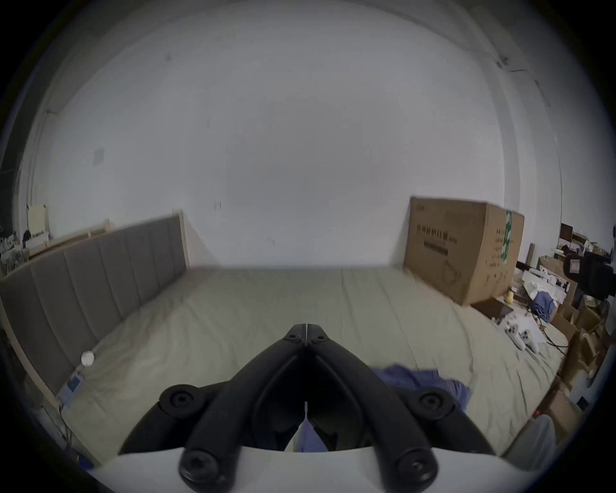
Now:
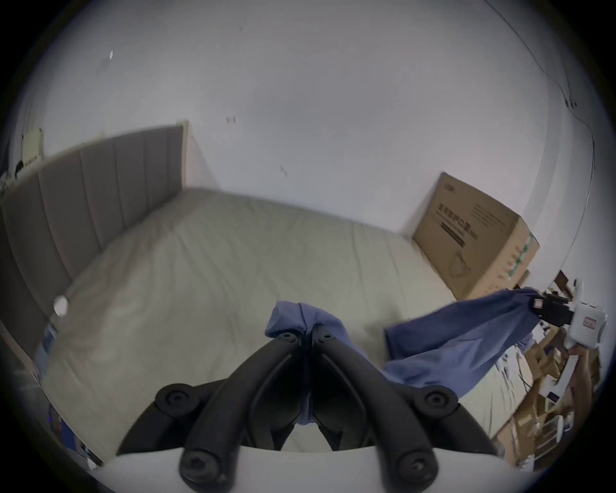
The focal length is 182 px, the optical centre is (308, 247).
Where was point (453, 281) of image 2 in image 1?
[450, 288]
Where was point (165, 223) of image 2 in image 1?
[176, 298]
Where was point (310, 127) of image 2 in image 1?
[283, 197]
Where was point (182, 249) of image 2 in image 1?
[193, 316]
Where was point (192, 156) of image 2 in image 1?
[191, 239]
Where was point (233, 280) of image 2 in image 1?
[237, 334]
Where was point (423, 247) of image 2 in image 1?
[415, 269]
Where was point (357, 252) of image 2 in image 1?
[347, 293]
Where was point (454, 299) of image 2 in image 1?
[454, 304]
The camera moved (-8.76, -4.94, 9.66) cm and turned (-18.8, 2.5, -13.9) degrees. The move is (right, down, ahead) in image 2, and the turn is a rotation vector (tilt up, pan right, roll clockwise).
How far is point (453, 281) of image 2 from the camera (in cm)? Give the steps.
Match in image 1: (450, 288)
Lens distortion: too large to triangulate
Estimated depth ~ 71.5 cm
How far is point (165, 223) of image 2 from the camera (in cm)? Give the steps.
Match in image 1: (176, 298)
Lens distortion: too large to triangulate
Estimated depth ~ 55.5 cm
